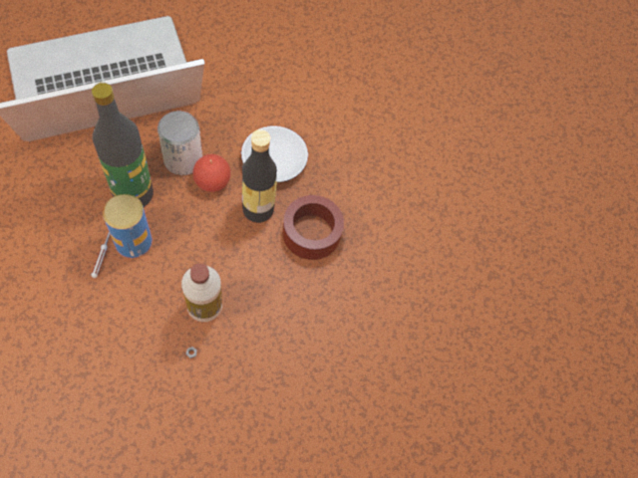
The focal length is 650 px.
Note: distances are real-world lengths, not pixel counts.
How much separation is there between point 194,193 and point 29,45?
1.634 ft

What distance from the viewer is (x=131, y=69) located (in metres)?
1.328

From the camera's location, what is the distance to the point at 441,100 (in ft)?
4.545

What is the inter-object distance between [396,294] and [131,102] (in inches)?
23.62

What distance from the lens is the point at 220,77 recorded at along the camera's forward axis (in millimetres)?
1357

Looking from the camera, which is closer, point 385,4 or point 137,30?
point 137,30

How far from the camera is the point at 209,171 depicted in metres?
1.180

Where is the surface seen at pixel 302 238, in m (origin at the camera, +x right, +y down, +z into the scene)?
(-0.029, -0.001, 1.155)

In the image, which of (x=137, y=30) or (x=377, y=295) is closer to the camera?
(x=377, y=295)

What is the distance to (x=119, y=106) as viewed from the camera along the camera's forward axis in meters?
1.195

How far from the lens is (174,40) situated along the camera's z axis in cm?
137.4

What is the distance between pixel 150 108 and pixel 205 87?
0.137m

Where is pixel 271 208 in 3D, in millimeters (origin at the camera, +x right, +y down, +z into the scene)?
(-86, -56, 1191)

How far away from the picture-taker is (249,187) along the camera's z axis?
110.8 centimetres

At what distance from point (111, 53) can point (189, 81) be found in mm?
280

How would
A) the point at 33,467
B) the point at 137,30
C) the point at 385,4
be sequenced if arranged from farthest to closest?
the point at 385,4 → the point at 137,30 → the point at 33,467

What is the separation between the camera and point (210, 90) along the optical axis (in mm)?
1340

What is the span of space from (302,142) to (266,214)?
171 mm

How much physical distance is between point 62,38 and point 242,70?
386 millimetres

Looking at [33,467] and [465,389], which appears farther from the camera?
[465,389]

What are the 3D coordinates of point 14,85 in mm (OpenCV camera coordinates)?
(-613, -310, 1284)

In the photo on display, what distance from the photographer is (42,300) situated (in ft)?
3.627

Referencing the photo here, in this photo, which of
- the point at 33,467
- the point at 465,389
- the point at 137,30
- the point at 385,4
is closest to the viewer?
the point at 33,467
